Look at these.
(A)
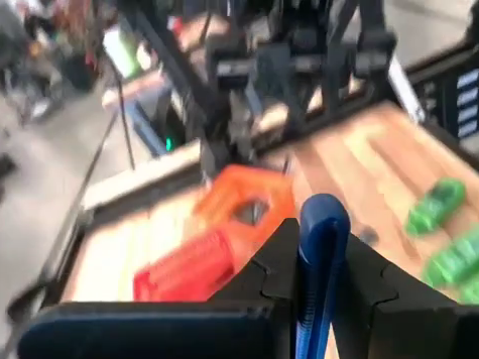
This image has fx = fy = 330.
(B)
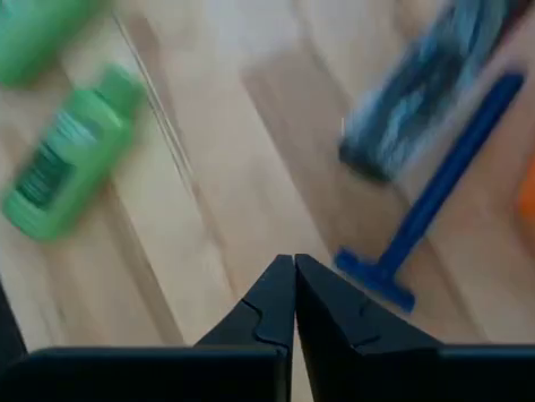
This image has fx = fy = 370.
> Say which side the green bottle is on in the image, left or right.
left
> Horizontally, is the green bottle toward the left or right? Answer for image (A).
right
